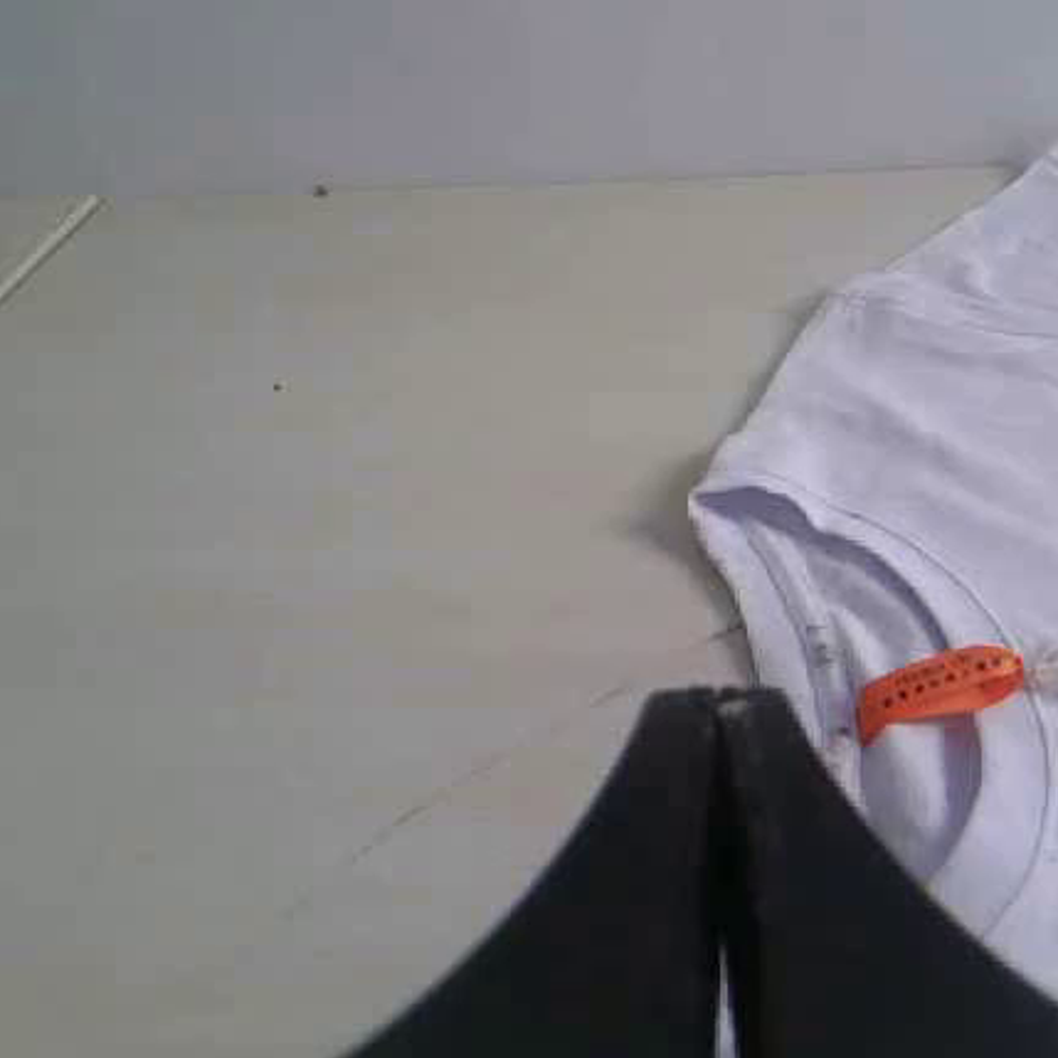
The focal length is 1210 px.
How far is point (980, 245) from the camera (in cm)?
60.2
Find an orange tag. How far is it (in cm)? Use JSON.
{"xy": [938, 691], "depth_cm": 34.8}
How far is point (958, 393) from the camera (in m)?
0.493
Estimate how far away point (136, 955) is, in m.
0.303
